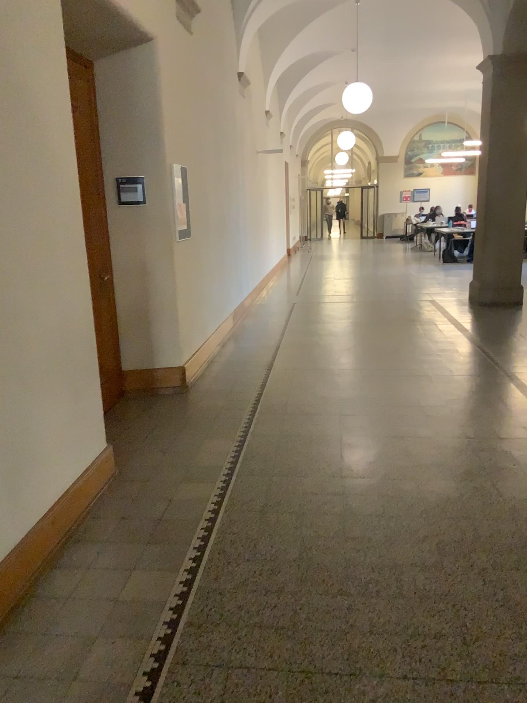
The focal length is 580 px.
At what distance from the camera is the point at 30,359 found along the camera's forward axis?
2.39m

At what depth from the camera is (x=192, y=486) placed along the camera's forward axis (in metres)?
3.19

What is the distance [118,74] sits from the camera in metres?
4.27

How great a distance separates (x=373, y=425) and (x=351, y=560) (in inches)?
61.9

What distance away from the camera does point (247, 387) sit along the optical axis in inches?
193

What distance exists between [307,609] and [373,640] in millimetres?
269

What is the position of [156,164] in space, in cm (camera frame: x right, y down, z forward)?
(-81, -137, 448)

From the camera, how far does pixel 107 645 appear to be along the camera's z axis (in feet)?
6.68

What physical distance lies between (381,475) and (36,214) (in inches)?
86.8

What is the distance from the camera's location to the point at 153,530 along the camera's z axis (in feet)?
9.04

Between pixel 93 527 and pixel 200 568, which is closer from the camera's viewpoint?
pixel 200 568

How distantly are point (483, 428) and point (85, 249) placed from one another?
10.1 feet

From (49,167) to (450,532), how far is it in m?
2.43

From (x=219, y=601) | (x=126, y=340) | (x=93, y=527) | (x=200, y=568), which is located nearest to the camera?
(x=219, y=601)

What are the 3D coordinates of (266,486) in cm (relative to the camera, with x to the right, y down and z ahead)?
(2, 77, 316)

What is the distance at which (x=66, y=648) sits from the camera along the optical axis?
2031 mm

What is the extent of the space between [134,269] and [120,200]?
533mm

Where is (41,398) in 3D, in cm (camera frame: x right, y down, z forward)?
(-94, 23, 248)

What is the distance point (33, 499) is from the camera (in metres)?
2.41

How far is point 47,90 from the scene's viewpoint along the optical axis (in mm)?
2559

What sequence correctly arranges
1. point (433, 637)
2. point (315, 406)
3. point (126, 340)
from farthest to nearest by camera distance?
point (126, 340) → point (315, 406) → point (433, 637)

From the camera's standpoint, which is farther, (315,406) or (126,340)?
(126,340)
